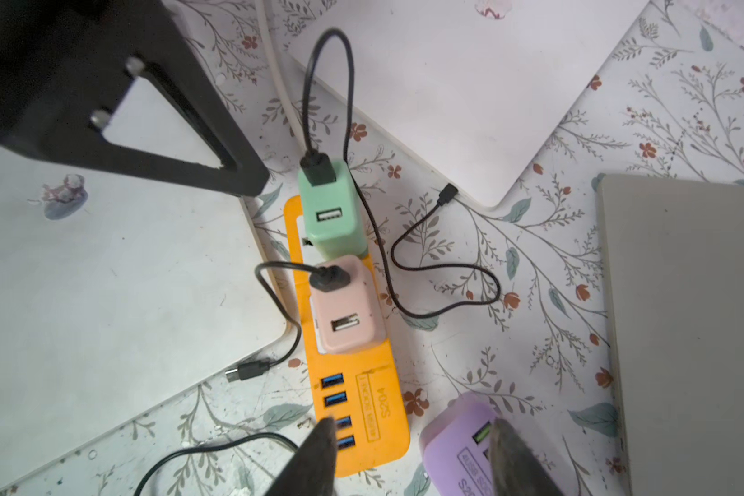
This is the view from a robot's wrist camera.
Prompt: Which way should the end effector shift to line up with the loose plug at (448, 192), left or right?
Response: right

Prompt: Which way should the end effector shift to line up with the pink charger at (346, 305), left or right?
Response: left

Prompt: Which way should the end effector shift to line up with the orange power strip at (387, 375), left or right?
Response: left

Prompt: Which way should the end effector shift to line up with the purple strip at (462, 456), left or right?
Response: right

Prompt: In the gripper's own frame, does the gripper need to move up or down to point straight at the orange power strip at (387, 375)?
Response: down

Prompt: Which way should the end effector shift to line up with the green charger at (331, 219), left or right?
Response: left

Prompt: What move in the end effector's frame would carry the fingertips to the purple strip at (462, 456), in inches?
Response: right 1.0 inches, down 2.9 inches, forward 1.7 inches

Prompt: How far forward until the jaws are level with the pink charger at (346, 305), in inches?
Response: approx. 2.1 inches

